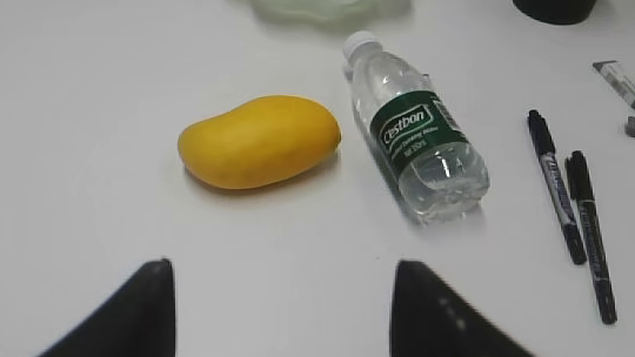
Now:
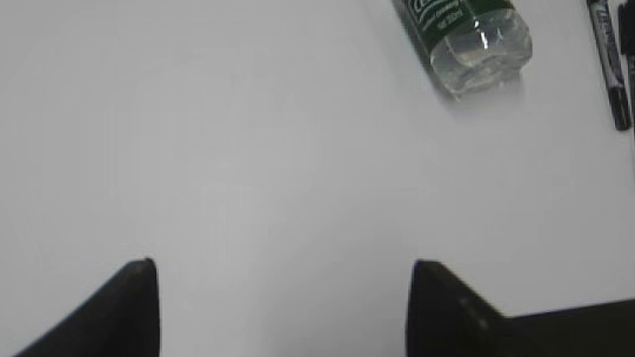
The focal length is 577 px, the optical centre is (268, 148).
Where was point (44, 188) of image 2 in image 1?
[21, 280]
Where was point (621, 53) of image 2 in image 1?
[571, 197]
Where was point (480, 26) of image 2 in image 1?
[441, 154]
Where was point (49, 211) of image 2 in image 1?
[22, 303]
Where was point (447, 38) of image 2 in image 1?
[413, 163]
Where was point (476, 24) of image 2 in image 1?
[437, 152]
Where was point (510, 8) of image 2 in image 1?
[467, 143]
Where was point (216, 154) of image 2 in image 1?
[195, 259]
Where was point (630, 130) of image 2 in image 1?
[586, 264]
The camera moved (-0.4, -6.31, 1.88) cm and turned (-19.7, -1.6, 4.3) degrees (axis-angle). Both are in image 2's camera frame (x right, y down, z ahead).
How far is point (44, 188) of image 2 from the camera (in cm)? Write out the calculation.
In image 1: (21, 280)
Lens distortion: small
With the camera's turn undone = (21, 280) rotated by (19.7, 1.6, -4.3) degrees = (48, 96)
Parallax in y = 96 - 188 = -92 px
Pixels from centre = 96 - 148 = -52 px
Depth = (focal length * move down - pixels from centre * move ahead) / parallax = (577 * (-6.31) - (-52) * 1.88) / (-92) = (-3640.87 - (-97.76)) / (-92) = -3543.11 / (-92) = 38.5 cm
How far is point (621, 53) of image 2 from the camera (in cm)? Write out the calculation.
In image 1: (571, 197)
Lens distortion: small
With the camera's turn undone = (571, 197) rotated by (19.7, 1.6, -4.3) degrees = (599, -31)
Parallax in y = -31 - 53 = -84 px
Pixels from centre = -31 - 148 = -179 px
Depth = (focal length * move down - pixels from centre * move ahead) / parallax = (577 * (-6.31) - (-179) * 1.88) / (-84) = (-3640.87 - (-336.52)) / (-84) = -3304.35 / (-84) = 39.3 cm
